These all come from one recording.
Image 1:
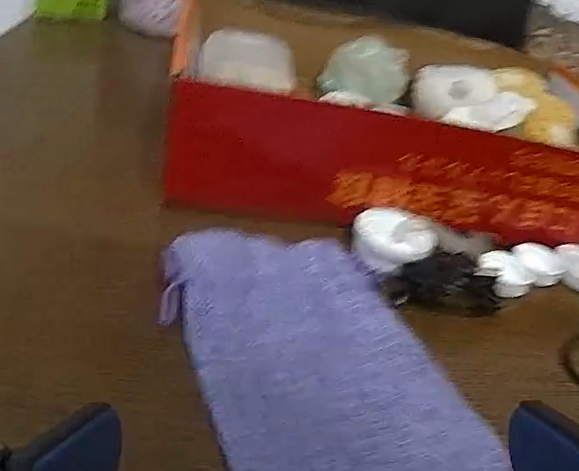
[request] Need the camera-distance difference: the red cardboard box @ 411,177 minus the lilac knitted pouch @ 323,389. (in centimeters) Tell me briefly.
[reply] 9.9 centimeters more distance.
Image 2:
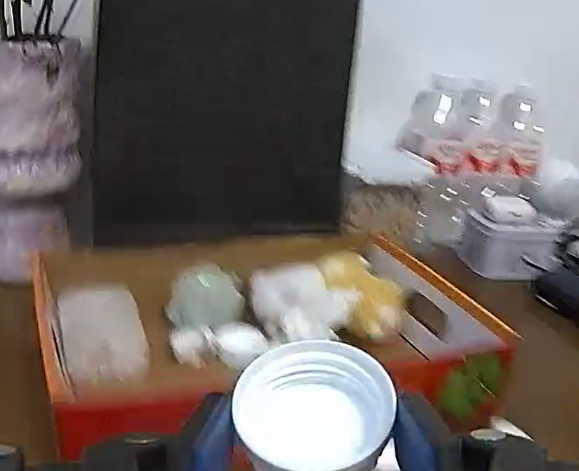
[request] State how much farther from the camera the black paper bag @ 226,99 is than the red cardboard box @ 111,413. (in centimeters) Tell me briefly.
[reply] Approximately 27.8 centimeters.
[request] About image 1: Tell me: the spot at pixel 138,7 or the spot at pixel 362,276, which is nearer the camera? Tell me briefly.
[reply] Looks like the spot at pixel 362,276.
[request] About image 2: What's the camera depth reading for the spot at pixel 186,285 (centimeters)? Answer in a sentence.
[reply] The spot at pixel 186,285 sits about 54.0 centimeters away.
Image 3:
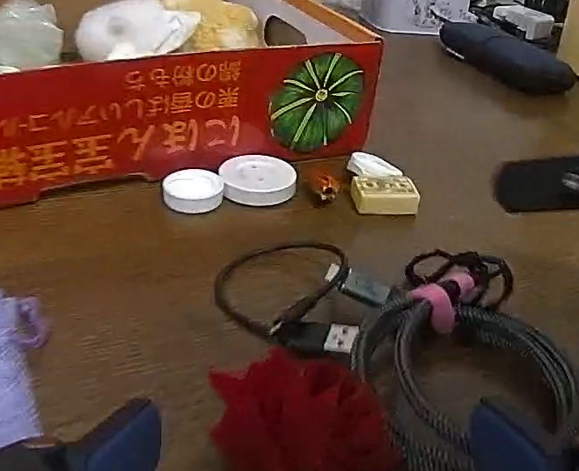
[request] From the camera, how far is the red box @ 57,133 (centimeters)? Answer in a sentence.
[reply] Its depth is about 29.1 centimeters.
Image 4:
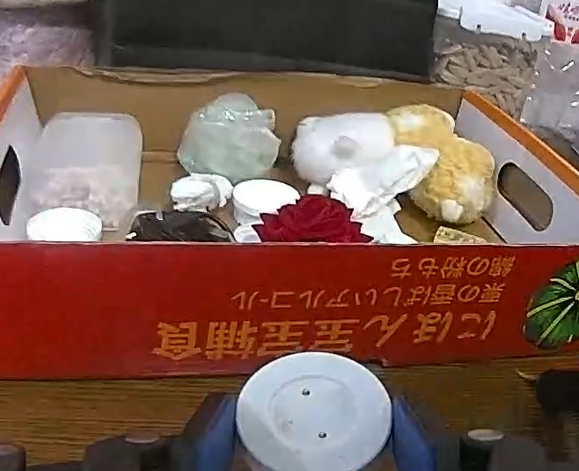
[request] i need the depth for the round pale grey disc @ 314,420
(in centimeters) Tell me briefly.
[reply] Somewhere near 13.3 centimeters.
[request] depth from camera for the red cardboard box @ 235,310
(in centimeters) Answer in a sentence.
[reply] It's roughly 25.2 centimeters from the lens.
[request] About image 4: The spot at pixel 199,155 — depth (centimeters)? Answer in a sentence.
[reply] The depth is 40.4 centimeters.
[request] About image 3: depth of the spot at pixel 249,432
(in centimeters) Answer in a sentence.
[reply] The spot at pixel 249,432 sits about 16.8 centimeters away.
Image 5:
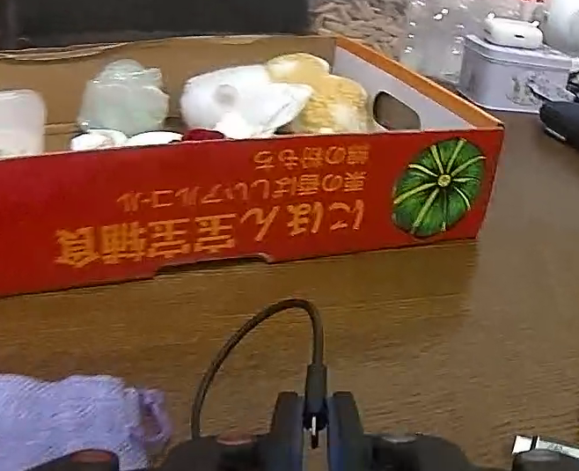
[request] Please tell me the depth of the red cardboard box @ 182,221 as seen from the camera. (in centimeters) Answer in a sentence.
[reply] It's roughly 29.8 centimeters from the lens.
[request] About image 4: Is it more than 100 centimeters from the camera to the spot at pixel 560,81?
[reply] no
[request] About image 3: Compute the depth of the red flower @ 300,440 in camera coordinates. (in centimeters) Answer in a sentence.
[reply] That's 16.5 centimeters.
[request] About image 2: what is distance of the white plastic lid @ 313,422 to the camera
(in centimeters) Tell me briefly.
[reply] Approximately 13.9 centimeters.
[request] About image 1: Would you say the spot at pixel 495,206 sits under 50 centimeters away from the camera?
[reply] yes
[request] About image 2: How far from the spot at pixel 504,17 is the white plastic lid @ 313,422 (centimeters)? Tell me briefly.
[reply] Approximately 76.5 centimeters.
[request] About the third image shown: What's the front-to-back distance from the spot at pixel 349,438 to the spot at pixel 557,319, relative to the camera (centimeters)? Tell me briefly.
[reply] About 9.8 centimeters further away.
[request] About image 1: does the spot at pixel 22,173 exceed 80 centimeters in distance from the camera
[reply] no
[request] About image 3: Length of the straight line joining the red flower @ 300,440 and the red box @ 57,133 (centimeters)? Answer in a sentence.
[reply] It's about 19.6 centimeters.
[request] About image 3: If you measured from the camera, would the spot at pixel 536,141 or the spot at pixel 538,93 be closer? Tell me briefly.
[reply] The spot at pixel 536,141.
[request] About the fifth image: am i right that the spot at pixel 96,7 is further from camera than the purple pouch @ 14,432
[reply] yes
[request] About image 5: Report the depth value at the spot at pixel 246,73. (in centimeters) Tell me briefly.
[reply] Maybe 46.8 centimeters.
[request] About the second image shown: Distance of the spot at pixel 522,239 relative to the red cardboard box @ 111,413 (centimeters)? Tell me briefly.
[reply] ~55.7 centimeters
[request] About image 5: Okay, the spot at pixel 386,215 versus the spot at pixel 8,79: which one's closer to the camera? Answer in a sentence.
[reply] That would be the spot at pixel 386,215.
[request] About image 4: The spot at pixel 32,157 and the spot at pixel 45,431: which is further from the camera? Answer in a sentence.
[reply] That would be the spot at pixel 32,157.
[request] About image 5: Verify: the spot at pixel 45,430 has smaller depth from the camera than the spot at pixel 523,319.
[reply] yes
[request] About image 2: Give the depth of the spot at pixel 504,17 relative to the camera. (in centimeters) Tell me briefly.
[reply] 77.8 centimeters.
